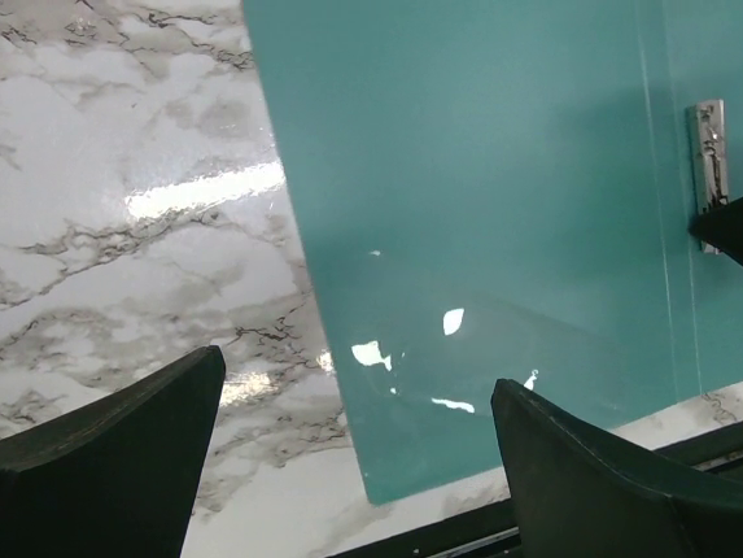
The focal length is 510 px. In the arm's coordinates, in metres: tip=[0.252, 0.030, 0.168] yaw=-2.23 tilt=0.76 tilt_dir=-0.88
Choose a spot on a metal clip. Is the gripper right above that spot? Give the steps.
Metal clip: pixel (707, 117)
Where the gripper would land: (308, 315)
Gap right in the image ≈ 0.262 m
Gap up in the image ≈ 0.123 m
Image right, in the arm's axes = (cos(yaw), sin(yaw)) = (cos(-2.23), sin(-2.23)) = (-0.612, -0.790)
Image up, in the arm's axes = (-sin(yaw), cos(yaw)) = (0.790, -0.612)
Move = gap right × image right + gap up × image up = 0.262 × (-0.612, -0.790) + 0.123 × (0.790, -0.612) = (-0.063, -0.282) m
Goal = tip + move = (0.252, 0.030) + (-0.063, -0.282) = (0.189, -0.252) m
Length of the move = √((-0.063)² + (-0.282)²) = 0.289 m
Lined up (within 0.02 m)? 0.289 ≥ 0.02, so no
